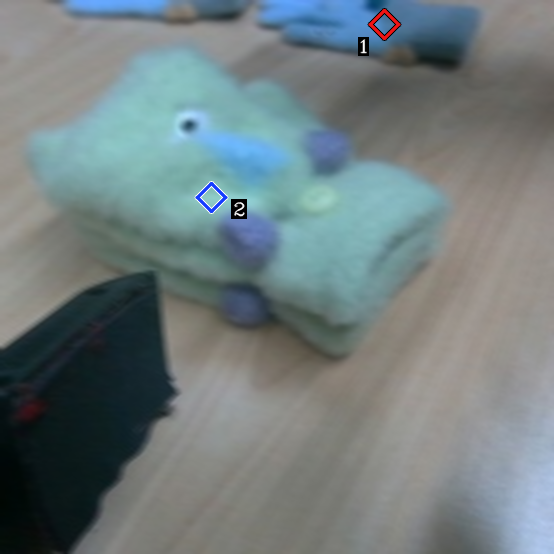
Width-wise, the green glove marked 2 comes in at 4.1 inches.
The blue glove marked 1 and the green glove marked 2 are 7.9 inches apart.
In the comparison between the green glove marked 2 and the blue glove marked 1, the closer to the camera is the green glove.
